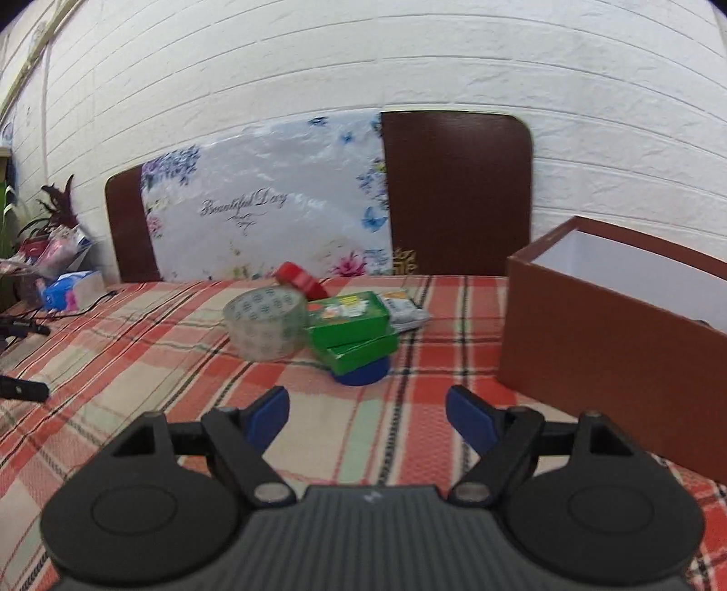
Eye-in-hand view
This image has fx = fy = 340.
<question>The green packet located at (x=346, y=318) doesn't move. Which way, right or left, does the brown box located at (x=607, y=304) need to travel in the image to reach it?</question>
<answer>left</answer>
<question>which direction in depth does the green packet travel to get to the brown box located at (x=607, y=304): farther from the camera or closer to it?</question>
<answer>closer</answer>
<question>Is the 3 cm opening of the gripper wide enough for the green packet? (Y/N)</question>
<answer>N</answer>
<question>Is the brown box located at (x=607, y=304) positioned on the right or on the left of the red tape roll, as seen in the image?</question>
<answer>right</answer>
